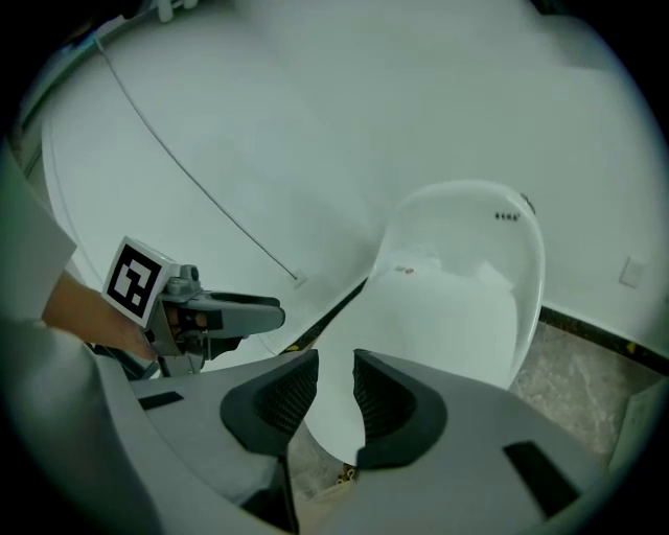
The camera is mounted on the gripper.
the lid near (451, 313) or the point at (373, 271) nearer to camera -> the lid near (451, 313)
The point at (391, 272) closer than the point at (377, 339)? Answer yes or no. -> no
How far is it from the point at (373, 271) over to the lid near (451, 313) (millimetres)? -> approximately 255 mm
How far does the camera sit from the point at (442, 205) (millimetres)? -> approximately 304 mm
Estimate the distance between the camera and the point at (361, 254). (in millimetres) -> approximately 1050 mm
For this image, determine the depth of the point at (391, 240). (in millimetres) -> approximately 447 mm
